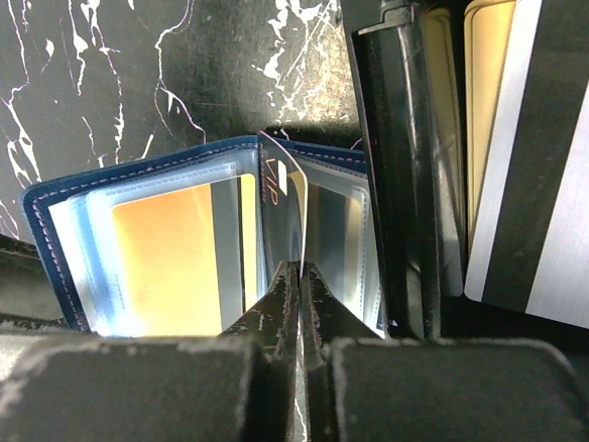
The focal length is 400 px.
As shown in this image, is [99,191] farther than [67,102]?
No

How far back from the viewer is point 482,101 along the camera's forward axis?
9.9cm

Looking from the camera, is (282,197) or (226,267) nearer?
(282,197)

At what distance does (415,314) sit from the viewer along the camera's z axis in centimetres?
11.6

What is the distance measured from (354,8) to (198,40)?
0.085 meters

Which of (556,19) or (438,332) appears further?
(438,332)

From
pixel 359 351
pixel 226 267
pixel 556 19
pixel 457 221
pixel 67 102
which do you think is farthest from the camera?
pixel 67 102

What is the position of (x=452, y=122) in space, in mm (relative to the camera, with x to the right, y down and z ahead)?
(39, -24, 95)

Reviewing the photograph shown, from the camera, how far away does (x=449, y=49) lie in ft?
0.293

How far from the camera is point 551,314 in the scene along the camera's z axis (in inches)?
4.47

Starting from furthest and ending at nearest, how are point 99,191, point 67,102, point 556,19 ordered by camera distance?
point 67,102, point 99,191, point 556,19

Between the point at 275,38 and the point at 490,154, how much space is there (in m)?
0.082

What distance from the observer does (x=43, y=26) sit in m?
0.183

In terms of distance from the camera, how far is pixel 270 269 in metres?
0.169

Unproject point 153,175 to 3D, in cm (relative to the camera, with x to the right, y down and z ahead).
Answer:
(-4.9, -1.6, 13.8)

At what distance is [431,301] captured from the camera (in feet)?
0.358

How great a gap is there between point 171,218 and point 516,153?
4.45 inches

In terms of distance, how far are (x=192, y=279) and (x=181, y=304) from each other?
0.012 m

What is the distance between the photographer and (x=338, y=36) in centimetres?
12.9

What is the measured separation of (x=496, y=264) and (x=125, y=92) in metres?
0.166

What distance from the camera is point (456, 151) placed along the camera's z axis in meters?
0.099

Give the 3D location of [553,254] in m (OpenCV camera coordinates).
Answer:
(0.072, 0.009, 0.107)
